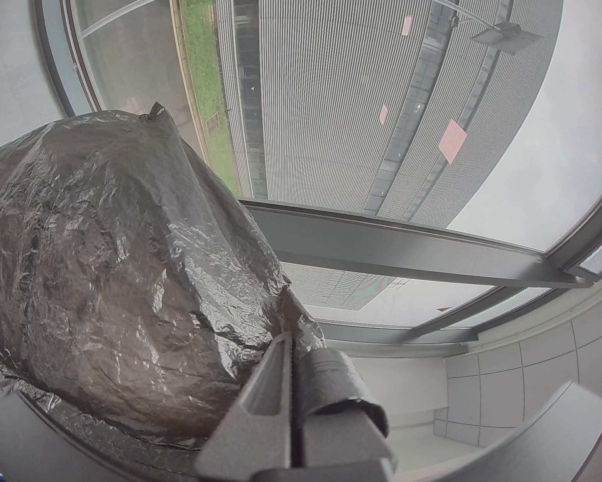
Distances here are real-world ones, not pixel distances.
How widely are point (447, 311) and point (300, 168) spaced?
1.509 m

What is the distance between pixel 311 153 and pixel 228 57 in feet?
0.975

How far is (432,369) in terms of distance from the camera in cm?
218.6

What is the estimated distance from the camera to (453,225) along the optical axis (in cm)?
62.8

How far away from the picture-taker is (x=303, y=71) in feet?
1.078

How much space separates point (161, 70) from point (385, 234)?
78.5 centimetres

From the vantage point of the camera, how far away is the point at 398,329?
1912 mm

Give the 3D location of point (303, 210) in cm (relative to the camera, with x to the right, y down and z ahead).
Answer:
(1.0, -9.7, 63.7)

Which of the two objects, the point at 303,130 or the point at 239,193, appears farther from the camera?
the point at 239,193

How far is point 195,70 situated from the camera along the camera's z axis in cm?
32.4

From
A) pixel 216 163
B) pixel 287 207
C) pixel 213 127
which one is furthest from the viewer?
pixel 287 207

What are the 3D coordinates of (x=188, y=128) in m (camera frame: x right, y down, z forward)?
(-0.303, -0.304, 0.446)

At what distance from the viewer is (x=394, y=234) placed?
627mm

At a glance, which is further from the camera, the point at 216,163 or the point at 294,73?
the point at 216,163

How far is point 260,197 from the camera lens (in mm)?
636

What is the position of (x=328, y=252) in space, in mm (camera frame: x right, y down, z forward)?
(78, 34, 570)

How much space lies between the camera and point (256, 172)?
0.553m

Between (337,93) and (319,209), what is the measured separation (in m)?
0.350

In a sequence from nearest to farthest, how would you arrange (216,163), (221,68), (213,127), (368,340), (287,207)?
(221,68), (213,127), (216,163), (287,207), (368,340)

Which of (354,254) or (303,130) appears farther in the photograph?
(354,254)

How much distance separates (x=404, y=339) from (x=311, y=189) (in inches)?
82.03

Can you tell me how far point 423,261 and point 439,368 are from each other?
110.74 inches

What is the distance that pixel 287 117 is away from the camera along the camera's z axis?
1.350 feet
